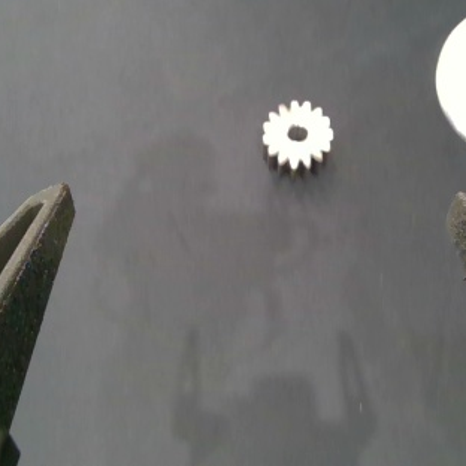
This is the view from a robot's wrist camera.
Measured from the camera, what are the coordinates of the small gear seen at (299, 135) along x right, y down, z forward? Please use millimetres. [60, -64, 367]
